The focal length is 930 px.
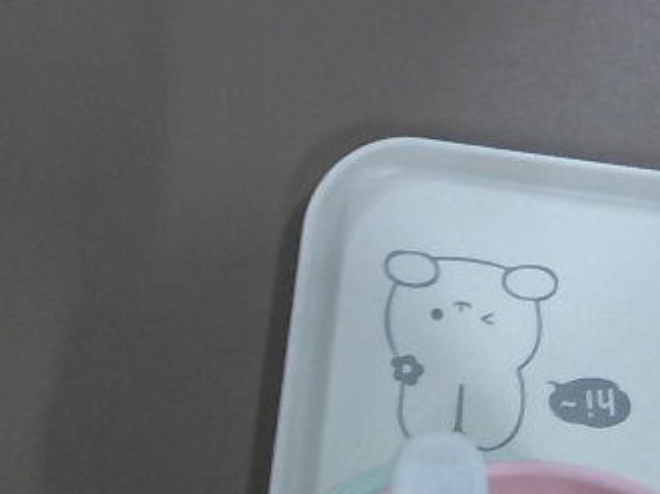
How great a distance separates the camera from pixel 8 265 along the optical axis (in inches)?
11.62

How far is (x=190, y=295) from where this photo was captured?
0.299 m

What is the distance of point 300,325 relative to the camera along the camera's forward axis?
29.5 cm

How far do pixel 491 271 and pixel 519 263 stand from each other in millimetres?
10

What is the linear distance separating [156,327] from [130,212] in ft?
0.125

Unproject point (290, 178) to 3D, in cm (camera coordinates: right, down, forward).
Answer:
(-1.3, -2.3, 30.9)

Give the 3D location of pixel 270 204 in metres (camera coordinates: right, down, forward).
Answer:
(-0.020, -0.014, 0.307)

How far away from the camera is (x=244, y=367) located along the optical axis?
297 millimetres

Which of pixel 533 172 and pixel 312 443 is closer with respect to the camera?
pixel 312 443

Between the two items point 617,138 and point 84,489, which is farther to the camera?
point 617,138

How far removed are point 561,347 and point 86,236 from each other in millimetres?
159

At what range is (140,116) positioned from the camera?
30.7 centimetres

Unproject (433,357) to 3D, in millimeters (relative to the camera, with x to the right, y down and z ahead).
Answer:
(34, 36, 303)

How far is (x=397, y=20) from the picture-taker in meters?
0.322

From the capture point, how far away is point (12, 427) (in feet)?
0.942

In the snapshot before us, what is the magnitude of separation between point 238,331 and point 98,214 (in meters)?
0.058

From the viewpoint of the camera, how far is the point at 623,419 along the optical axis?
1.005 ft

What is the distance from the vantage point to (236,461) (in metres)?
0.292

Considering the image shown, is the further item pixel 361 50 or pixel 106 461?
pixel 361 50

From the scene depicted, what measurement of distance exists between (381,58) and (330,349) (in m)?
0.102

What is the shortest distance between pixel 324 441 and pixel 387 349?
35mm
